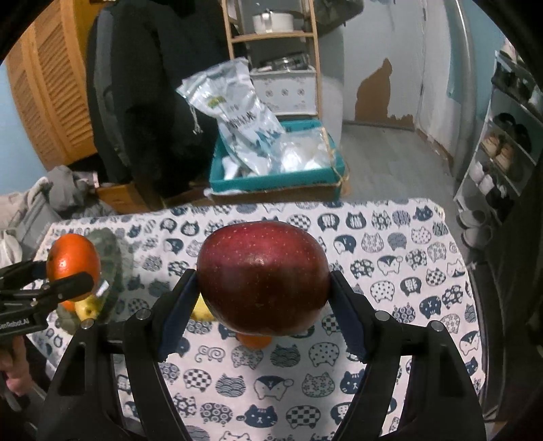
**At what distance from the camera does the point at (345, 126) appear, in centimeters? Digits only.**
141.5

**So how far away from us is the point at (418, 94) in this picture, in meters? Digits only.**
1.090

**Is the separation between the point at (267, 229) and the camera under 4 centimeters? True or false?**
False.

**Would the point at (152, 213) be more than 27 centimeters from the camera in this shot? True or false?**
True.

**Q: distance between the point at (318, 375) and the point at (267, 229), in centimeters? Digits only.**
23.9

